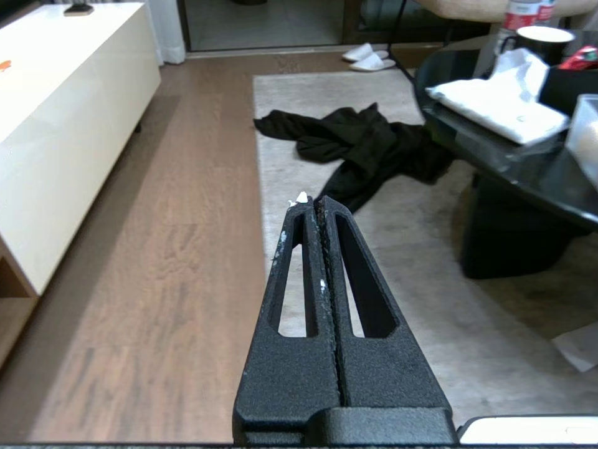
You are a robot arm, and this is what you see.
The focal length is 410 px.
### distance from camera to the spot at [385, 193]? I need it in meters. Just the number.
1.23

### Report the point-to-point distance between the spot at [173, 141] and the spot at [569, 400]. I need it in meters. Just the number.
1.34

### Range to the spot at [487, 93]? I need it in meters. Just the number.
0.71

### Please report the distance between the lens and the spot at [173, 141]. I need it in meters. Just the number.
1.46

